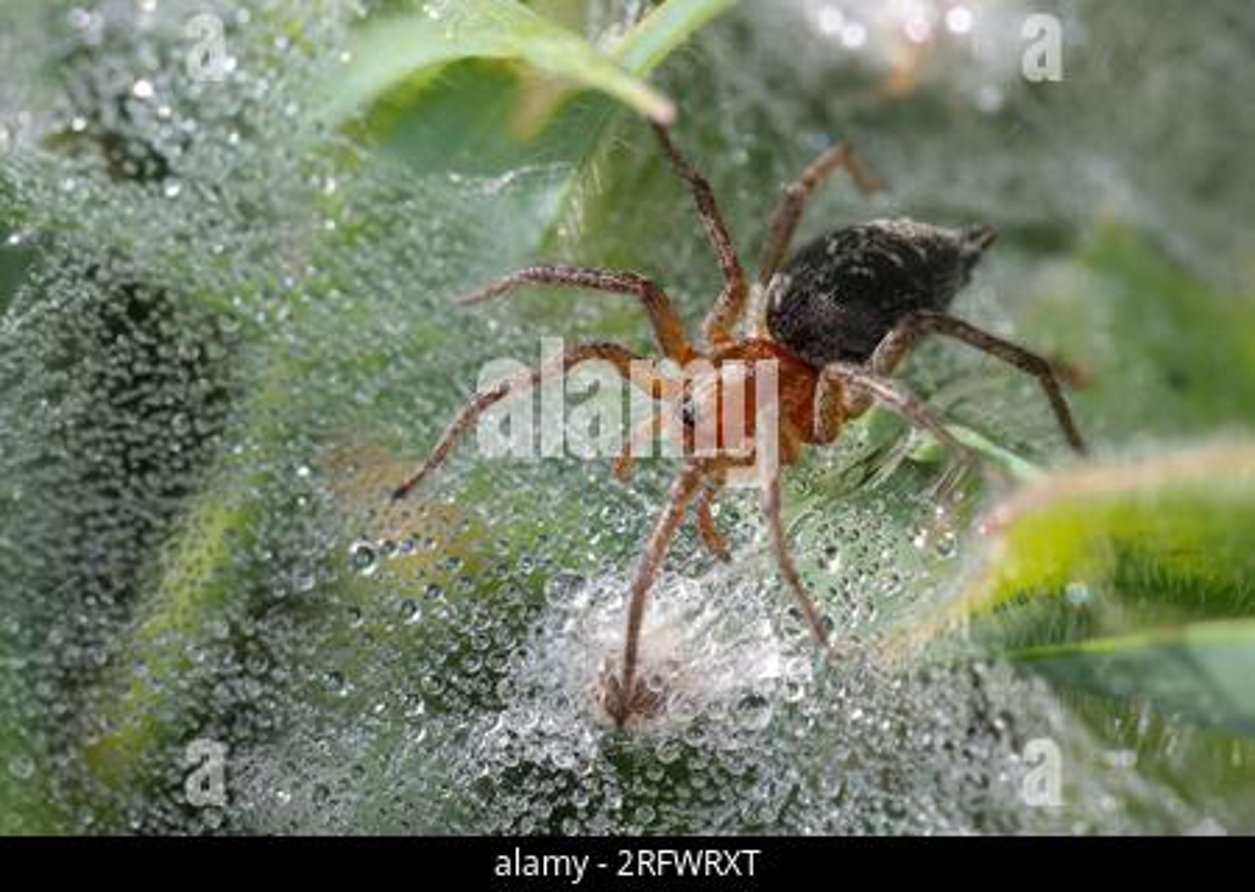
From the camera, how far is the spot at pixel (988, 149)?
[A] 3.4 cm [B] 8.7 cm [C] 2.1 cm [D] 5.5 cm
B

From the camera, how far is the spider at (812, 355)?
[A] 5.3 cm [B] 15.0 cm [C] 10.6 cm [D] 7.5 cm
D

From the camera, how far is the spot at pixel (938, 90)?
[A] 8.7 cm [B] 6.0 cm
A

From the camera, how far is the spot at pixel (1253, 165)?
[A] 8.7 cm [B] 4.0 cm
A

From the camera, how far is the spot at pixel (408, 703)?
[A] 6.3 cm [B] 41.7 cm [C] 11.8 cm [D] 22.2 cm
A

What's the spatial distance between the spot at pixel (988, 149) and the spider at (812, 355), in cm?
1.6 cm

